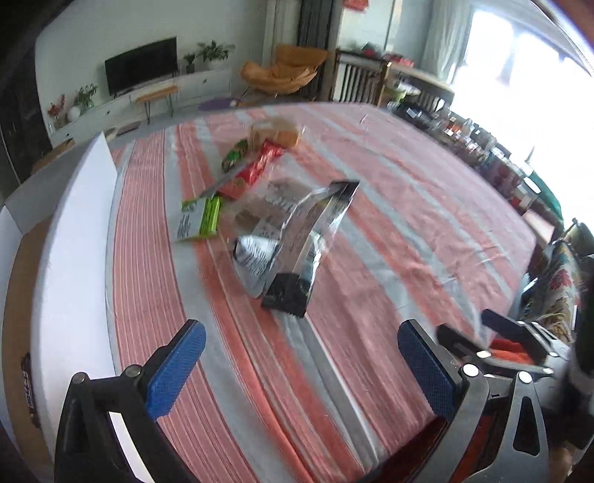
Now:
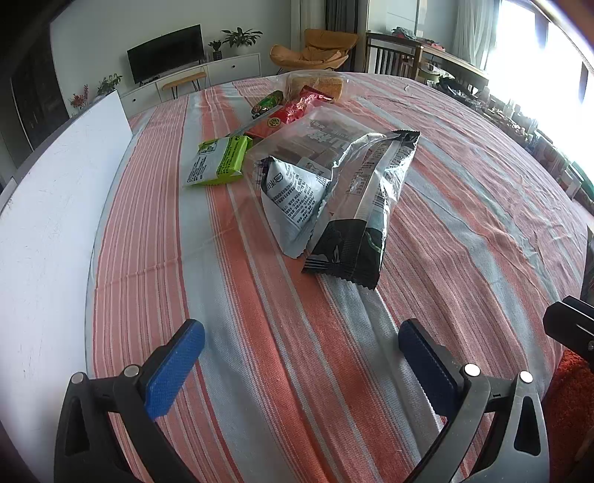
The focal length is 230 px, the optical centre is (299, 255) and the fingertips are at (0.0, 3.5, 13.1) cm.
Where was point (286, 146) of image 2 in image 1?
[249, 209]
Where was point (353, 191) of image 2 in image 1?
[294, 249]
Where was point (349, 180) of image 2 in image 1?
[292, 240]
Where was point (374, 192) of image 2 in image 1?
[308, 251]
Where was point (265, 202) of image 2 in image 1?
[235, 262]
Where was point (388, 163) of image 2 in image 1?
[323, 221]
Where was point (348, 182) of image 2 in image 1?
[291, 241]
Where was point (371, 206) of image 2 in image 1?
[305, 262]
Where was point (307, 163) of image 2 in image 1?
[263, 226]
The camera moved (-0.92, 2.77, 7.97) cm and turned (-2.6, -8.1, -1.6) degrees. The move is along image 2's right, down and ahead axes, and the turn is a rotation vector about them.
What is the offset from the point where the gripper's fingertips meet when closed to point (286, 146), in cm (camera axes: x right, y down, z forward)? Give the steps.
Same point in image 1: (249, 209)
Lens distortion: too large to triangulate
Depth by eye ≈ 18.0 cm
Right of the camera ≈ -1.1 cm
Down from the camera ≈ -9.3 cm
From the fingertips = (right, down, depth) − fingertips = (-1.1, -9.3, 18.0) − (0.0, 3.5, 13.1) = (-1.1, -12.8, 4.9) cm
Between the fingers? no
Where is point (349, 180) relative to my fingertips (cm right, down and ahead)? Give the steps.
Same point in image 1: (292, 240)
Lens distortion: small
With the camera's turn undone = (292, 240) rotated by (2.6, 8.1, 1.6) degrees = (325, 230)
Disparity in y = 230 − 180 = 50 px
Pixels from centre = 230 − 255 = -25 px
Depth = (focal length × move down − pixels from centre × move ahead) ÷ disparity = (230 × 2.77 − (-25) × 7.97) ÷ 50 = (637.1 − (-199.25)) ÷ 50 = 836.35 ÷ 50 = 16.7 cm
Right of the camera ≈ 3.8 cm
Down from the camera ≈ -5.7 cm
From the fingertips = (right, down, depth) − fingertips = (3.8, -5.7, 16.7) − (0.0, 3.5, 13.1) = (3.8, -9.2, 3.6) cm
Between the fingers? no
